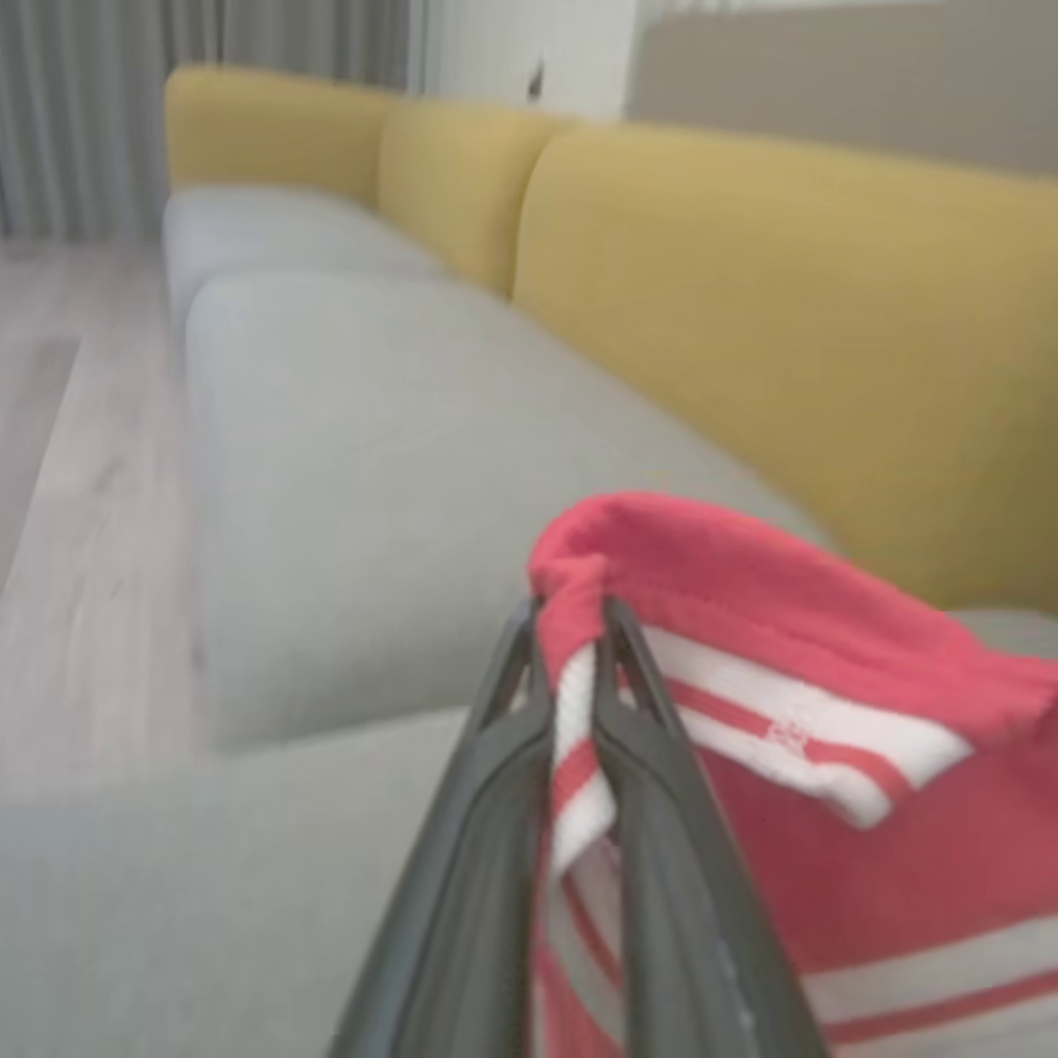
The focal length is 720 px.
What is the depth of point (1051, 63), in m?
0.805
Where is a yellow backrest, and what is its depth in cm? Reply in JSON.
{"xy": [930, 332], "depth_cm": 65.3}
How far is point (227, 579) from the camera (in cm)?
55.9
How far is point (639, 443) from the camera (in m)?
0.814
